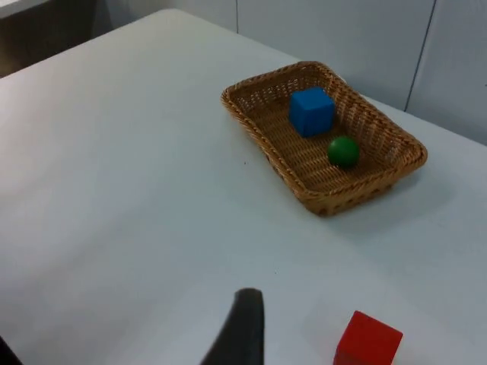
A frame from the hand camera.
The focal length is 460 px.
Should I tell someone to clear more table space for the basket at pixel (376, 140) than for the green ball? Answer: yes
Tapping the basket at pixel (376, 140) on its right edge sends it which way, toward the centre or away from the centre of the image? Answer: toward the centre
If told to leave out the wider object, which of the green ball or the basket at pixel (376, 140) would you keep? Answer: the green ball
